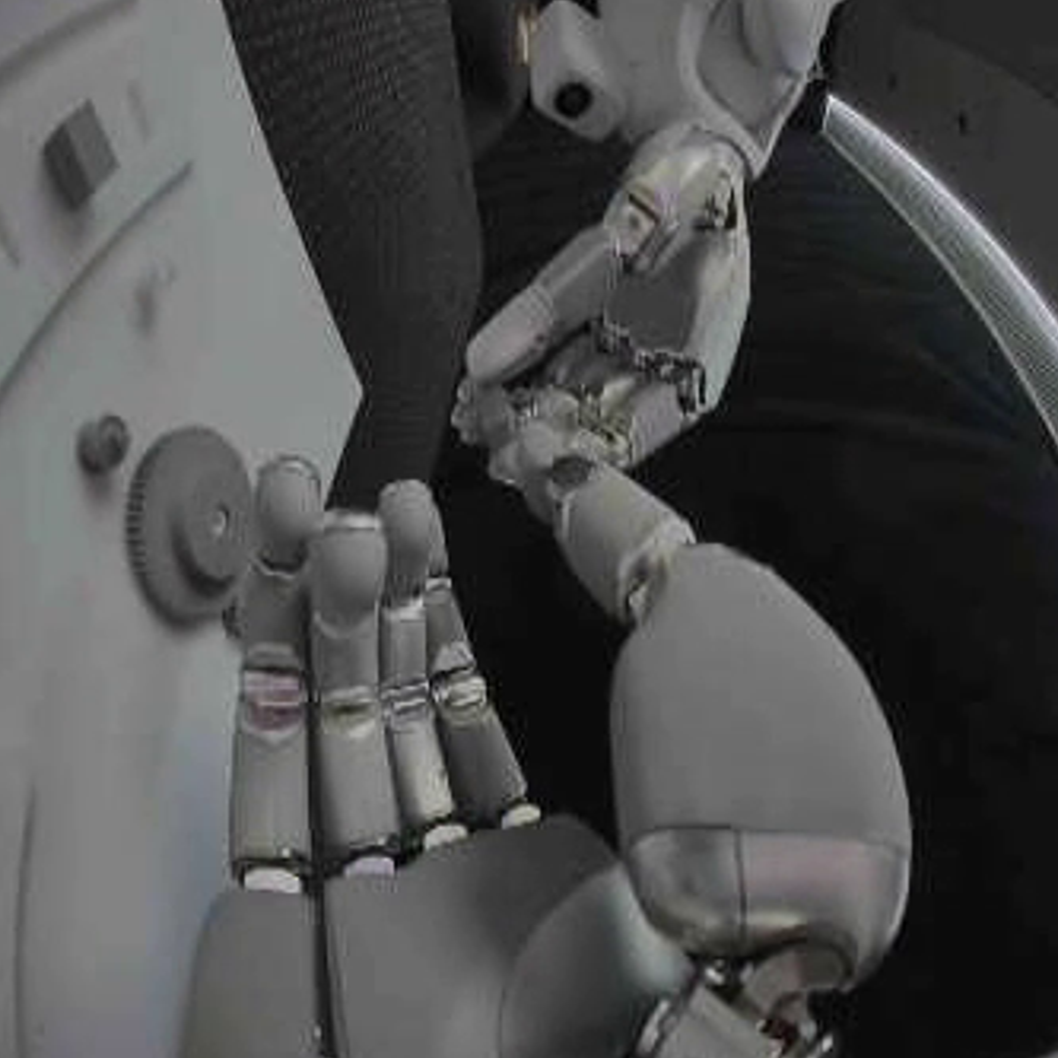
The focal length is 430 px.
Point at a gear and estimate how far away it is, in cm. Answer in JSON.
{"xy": [185, 516], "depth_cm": 12.0}
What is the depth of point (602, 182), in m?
1.28
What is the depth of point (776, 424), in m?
0.82
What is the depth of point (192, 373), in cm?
13.1
